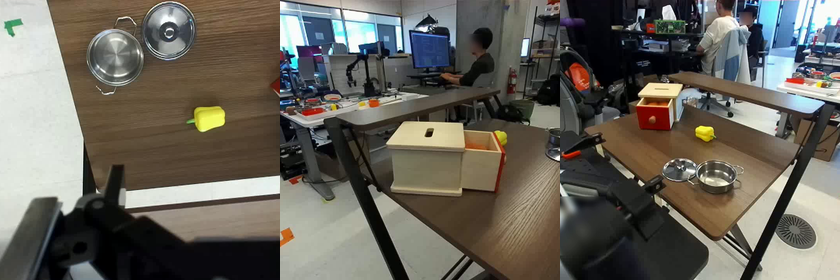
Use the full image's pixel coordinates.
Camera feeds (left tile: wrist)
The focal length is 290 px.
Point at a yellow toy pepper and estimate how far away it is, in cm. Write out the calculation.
Location: (209, 118)
Endpoints: (188, 120), (225, 118)
Apparent span = √((225 − 188)² + (120 − 118)²) = 37 px
Physical span ≈ 7.7 cm
Depth = focal length × physical span ÷ apparent span = 290 × 7.7 ÷ 37 = 60.4 cm
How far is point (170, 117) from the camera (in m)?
0.605
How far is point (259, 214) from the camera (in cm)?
68.9
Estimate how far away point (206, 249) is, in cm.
8.6
